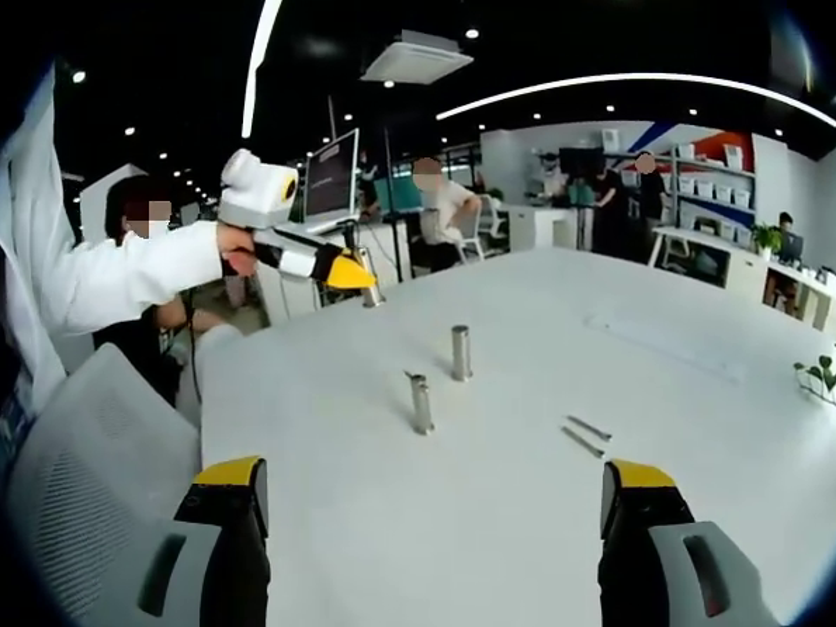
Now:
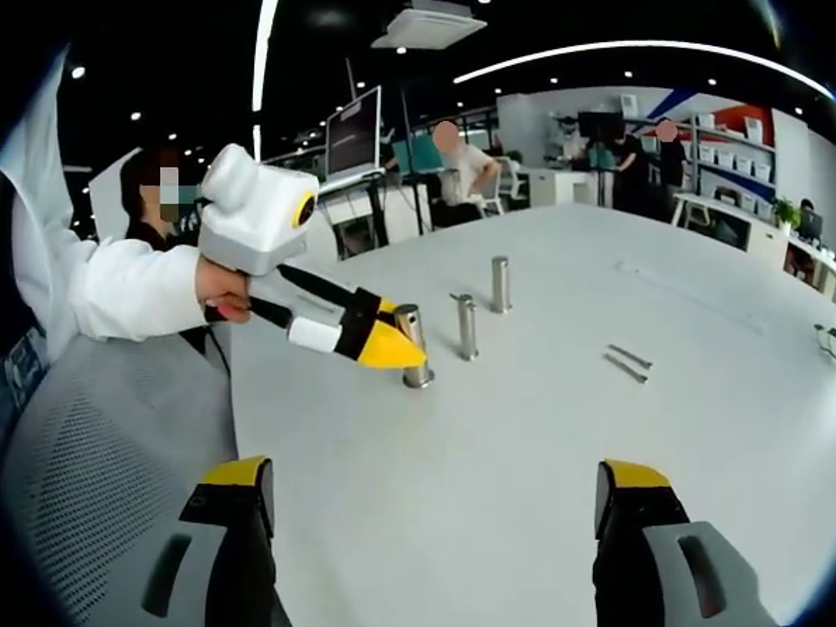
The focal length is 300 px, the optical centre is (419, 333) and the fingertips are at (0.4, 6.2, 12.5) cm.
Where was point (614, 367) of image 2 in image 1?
[572, 441]
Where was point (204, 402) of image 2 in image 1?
[175, 455]
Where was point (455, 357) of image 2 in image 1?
[412, 431]
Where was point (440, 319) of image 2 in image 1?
[398, 386]
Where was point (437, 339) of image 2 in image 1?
[395, 410]
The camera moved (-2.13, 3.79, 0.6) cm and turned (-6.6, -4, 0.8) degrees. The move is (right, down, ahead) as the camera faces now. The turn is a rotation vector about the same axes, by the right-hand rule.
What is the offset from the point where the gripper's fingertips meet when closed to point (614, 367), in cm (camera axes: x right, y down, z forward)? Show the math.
In image 1: (572, 441)
Lens distortion: too large to triangulate
Depth ≈ 23.2 cm
Right of the camera ≈ 18.0 cm
Down from the camera ≈ 3.1 cm
From the fingertips = (right, down, depth) − fingertips = (18.0, 3.1, 23.2) − (0.4, 6.2, 12.5) = (17.6, -3.1, 10.7) cm
Is that point where the fingertips would close? no
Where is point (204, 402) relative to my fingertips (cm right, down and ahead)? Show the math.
In image 1: (175, 455)
Lens distortion: too large to triangulate
Depth ≈ 25.0 cm
Right of the camera ≈ -22.7 cm
Down from the camera ≈ 7.3 cm
From the fingertips = (right, down, depth) − fingertips = (-22.7, 7.3, 25.0) − (0.4, 6.2, 12.5) = (-23.1, 1.1, 12.5) cm
Is that point where the fingertips would close? no
